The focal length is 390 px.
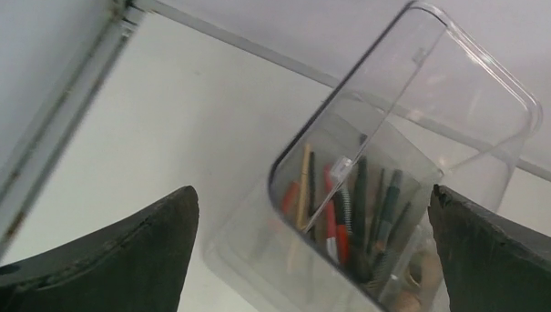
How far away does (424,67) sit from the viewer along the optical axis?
370mm

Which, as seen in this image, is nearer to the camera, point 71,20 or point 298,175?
point 298,175

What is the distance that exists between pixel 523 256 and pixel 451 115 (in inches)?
14.02

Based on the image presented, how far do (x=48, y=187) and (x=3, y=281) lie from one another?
49.2 cm

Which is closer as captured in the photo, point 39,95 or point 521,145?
point 521,145

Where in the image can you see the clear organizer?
[475,89]

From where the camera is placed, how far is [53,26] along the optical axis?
1.651ft

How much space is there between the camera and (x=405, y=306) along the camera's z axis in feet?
1.756

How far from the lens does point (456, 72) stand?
0.353 m

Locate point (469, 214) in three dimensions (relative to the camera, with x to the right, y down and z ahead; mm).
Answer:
(55, 17, 106)

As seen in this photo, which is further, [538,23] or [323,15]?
[323,15]

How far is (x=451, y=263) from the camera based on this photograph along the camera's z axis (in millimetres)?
120

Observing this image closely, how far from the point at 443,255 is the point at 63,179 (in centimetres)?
49.4

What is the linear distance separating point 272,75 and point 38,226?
1.250ft

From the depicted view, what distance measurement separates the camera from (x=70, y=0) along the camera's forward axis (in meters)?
0.513

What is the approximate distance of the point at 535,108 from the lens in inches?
12.97

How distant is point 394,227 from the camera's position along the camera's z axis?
0.471m

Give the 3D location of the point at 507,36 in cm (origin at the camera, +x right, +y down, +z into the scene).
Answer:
(31.7, -16.3, 49.7)
